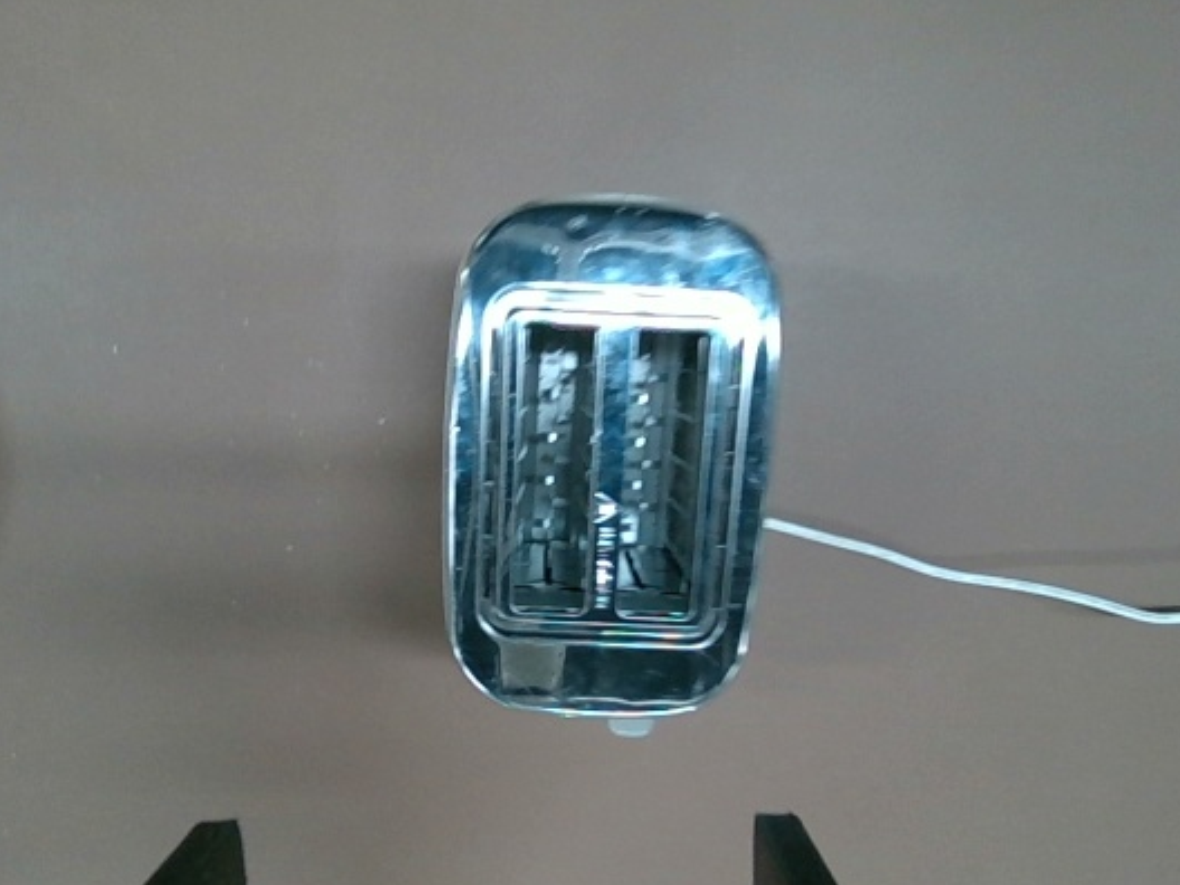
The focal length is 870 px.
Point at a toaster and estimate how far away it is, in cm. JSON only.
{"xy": [611, 515], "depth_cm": 42.5}
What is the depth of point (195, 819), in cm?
62.9
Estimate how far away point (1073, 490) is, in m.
0.590
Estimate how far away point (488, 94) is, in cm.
54.0
